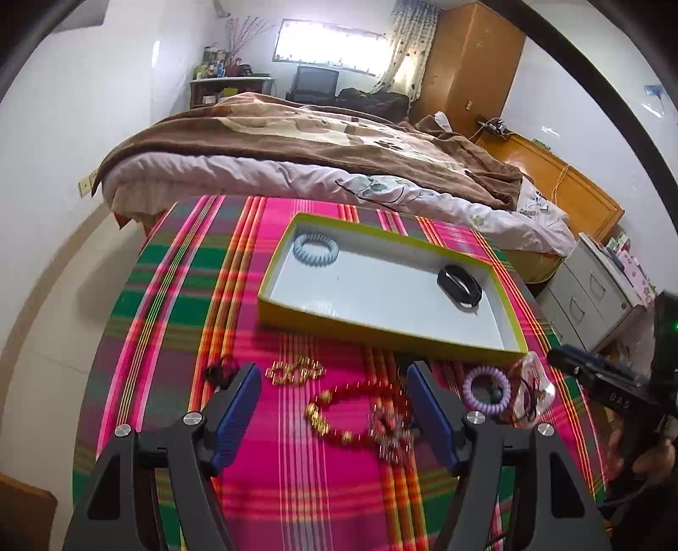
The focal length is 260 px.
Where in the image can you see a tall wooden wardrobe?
(474,59)

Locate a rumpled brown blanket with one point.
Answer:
(360, 140)

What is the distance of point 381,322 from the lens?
9.95 inches

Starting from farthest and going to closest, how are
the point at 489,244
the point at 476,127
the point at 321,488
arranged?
the point at 476,127, the point at 489,244, the point at 321,488

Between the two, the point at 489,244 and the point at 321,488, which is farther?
the point at 489,244

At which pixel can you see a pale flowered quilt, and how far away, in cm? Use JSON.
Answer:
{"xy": [381, 186], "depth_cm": 64.9}

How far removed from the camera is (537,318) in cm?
32.5

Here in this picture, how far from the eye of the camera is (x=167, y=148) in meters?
0.50

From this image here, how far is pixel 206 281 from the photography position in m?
0.24

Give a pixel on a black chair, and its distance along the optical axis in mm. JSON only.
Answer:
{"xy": [315, 83], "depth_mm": 1937}

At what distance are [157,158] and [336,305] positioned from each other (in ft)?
2.07

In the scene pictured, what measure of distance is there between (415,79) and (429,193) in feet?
7.64

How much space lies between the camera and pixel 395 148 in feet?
3.42

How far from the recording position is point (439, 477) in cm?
15.7

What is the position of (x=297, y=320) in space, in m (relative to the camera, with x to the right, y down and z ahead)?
(-0.032, 0.019, 0.212)

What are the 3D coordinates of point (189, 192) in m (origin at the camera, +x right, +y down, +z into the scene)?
(-0.383, -0.271, 0.562)

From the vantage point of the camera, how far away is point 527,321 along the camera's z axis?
312mm

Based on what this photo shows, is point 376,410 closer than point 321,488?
No

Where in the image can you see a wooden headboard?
(568, 186)

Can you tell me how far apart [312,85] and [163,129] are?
2.14 metres

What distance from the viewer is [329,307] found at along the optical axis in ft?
0.83

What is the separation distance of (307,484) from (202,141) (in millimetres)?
815

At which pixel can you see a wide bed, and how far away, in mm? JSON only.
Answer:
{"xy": [321, 161], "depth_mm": 659}
